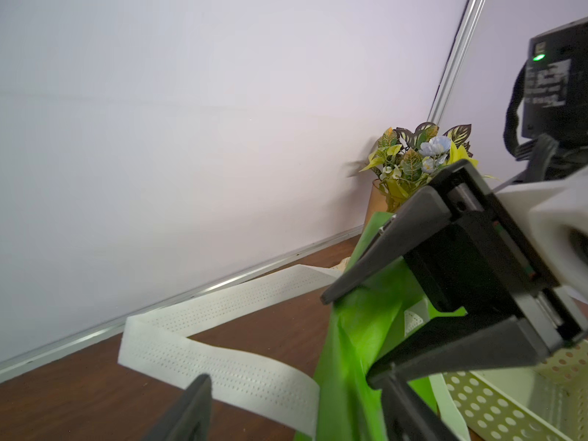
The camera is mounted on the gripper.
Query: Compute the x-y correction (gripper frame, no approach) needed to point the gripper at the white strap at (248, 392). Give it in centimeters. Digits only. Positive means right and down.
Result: -2.1, 2.4
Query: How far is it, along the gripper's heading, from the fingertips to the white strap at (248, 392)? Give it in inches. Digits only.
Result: 0.4
